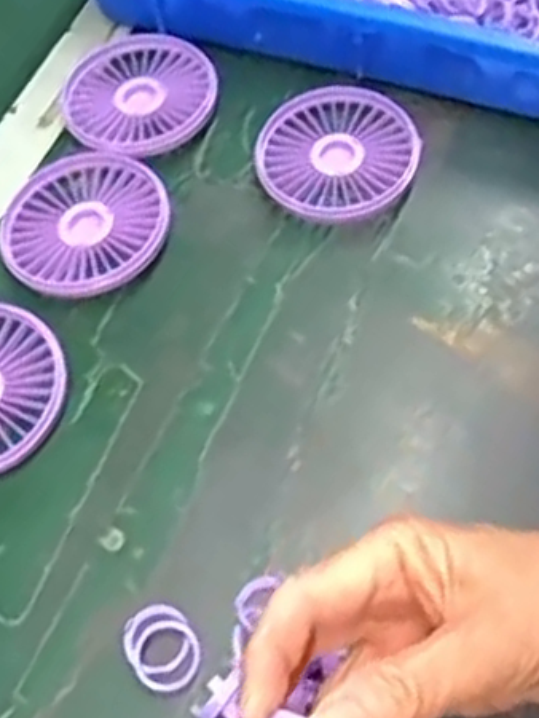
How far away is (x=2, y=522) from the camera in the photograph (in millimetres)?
459

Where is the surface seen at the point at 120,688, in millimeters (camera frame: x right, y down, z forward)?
(-61, 135, 422)

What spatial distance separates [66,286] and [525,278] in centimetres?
23.4

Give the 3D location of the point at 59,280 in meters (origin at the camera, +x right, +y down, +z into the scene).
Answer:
(-0.104, -0.040, 0.494)

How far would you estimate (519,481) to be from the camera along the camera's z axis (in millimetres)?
459

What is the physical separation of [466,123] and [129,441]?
260mm

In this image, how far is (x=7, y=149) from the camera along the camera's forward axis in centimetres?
56.3

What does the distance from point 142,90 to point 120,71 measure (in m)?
0.022

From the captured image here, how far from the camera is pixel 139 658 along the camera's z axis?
426 mm

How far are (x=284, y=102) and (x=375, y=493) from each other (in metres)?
0.231

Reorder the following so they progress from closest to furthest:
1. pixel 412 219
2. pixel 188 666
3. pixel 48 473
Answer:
pixel 188 666, pixel 48 473, pixel 412 219

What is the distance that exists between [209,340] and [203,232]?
6.7 centimetres

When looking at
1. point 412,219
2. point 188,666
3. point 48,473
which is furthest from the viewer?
point 412,219

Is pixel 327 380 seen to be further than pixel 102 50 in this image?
No

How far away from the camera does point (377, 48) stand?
531mm

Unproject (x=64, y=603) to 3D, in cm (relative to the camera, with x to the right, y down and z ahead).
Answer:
(-8.9, 10.6, 44.3)

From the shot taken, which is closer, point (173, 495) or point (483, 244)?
point (173, 495)

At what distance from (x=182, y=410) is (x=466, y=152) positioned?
218mm

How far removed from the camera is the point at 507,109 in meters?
0.539

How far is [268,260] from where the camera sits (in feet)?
1.693

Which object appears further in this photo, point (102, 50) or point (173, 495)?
point (102, 50)

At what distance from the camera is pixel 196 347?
19.41 inches

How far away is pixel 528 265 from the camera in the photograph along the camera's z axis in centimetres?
50.6
